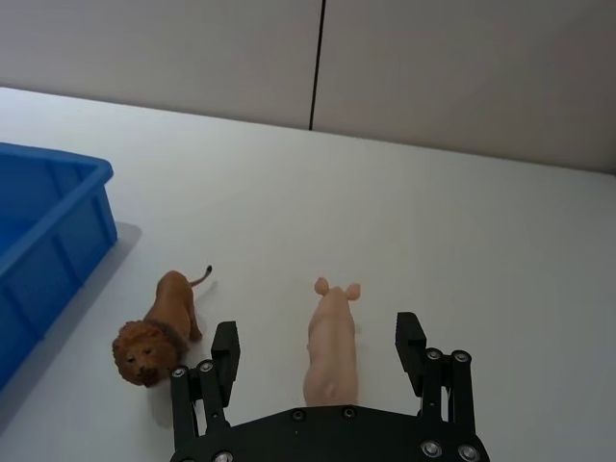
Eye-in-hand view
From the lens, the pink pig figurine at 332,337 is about 21.3 centimetres away.
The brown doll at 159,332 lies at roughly 19.1 centimetres from the camera.
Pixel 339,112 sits 50.1 centimetres from the camera.
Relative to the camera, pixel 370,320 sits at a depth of 28.6 centimetres.
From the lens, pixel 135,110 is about 51.9 centimetres away.
